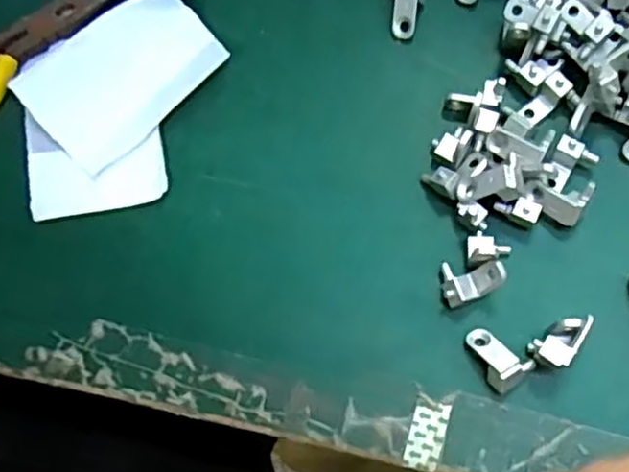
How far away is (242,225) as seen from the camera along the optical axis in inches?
11.22

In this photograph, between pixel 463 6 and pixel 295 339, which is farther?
pixel 463 6

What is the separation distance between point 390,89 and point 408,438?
5.50 inches

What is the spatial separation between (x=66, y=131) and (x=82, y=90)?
0.70 inches

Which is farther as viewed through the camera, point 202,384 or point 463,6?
point 463,6

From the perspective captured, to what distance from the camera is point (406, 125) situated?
0.292 meters

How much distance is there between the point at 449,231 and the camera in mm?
277

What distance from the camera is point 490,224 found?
272mm

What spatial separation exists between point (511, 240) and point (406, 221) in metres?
0.042

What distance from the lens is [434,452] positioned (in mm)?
256

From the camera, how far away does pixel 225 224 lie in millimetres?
286

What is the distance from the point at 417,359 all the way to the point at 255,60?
0.138 meters

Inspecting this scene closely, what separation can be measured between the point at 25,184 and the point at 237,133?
8.5cm

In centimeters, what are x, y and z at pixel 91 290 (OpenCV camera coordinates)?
(-8.4, 2.1, 28.5)

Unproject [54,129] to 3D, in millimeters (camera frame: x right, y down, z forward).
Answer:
(-103, -42, 300)

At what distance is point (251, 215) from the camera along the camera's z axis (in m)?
0.285

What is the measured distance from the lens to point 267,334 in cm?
27.4

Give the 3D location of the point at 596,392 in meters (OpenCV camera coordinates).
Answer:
(0.104, 0.058, 0.254)

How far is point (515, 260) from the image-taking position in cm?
27.2

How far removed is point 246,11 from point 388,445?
186mm
